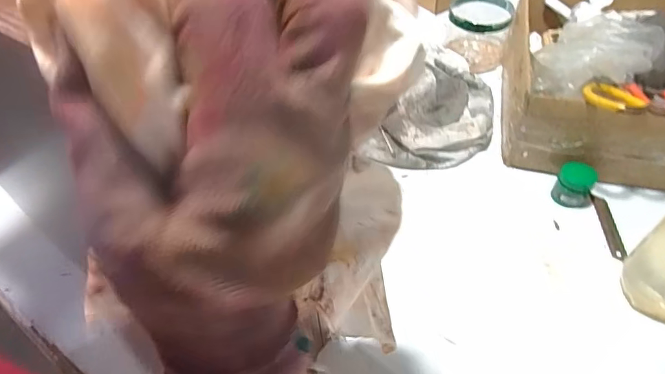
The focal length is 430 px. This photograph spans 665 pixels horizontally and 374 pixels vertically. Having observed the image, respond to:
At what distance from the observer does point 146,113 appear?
101mm

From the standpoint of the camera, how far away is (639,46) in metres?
0.514

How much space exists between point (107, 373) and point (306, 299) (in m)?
0.344

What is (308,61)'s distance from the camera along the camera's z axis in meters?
0.112

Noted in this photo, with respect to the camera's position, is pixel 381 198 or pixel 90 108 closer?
pixel 90 108

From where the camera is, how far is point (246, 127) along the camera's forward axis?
10.3 cm

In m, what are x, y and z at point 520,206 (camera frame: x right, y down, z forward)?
(0.243, 0.025, 0.552)

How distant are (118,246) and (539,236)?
51.4cm

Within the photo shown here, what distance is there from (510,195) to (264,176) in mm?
519

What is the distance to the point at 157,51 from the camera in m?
0.096

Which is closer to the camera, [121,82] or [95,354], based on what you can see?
[121,82]

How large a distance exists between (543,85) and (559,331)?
299 mm

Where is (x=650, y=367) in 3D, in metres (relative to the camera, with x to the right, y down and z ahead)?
(0.309, 0.175, 0.415)

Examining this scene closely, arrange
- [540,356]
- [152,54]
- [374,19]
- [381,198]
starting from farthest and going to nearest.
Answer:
[540,356] > [381,198] > [374,19] > [152,54]

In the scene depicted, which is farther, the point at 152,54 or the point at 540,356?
the point at 540,356

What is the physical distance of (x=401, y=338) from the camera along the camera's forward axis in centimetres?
44.2

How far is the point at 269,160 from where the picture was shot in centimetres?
10.7

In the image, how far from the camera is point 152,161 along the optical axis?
111 millimetres

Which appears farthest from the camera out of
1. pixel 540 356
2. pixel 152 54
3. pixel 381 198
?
pixel 540 356

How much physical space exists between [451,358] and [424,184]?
9.29 inches

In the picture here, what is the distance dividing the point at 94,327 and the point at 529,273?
489 mm

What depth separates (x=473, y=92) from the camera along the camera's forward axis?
2.156ft

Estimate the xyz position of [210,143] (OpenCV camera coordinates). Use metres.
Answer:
(-0.030, -0.010, 0.104)
